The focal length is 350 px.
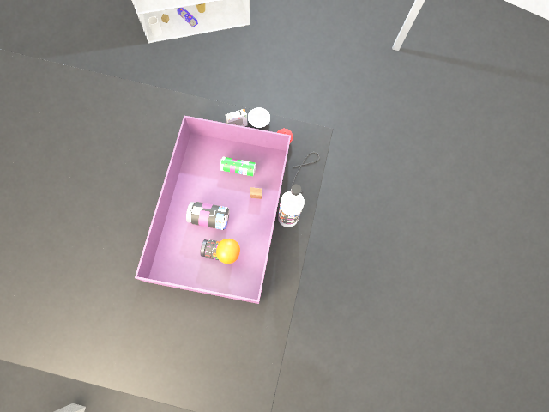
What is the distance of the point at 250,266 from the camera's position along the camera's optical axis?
1.261m

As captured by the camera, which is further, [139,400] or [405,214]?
[405,214]

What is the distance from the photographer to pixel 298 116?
8.026ft

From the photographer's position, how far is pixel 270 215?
1322mm

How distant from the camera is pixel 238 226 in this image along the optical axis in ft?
4.280

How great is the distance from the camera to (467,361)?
200.3cm

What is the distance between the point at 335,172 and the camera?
232.7 cm

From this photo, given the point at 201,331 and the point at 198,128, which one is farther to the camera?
the point at 198,128

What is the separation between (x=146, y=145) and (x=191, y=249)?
1.509 ft

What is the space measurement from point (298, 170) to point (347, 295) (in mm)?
1028

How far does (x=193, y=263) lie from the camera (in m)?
1.255

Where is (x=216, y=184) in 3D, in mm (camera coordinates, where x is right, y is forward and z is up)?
(-221, 1350, 80)

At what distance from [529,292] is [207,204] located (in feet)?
6.748

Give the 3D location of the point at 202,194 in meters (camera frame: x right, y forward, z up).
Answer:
(-0.273, 1.336, 0.044)

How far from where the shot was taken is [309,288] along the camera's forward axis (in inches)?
82.26

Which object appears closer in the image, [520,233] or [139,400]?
[139,400]

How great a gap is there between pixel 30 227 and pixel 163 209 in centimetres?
48.8

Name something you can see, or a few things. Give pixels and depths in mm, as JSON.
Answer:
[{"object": "bowl", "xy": [258, 118], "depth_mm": 1447}, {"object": "jar", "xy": [208, 215], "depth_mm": 1228}, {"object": "can", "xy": [238, 166], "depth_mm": 1322}, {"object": "bottle", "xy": [291, 207], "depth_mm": 1119}]
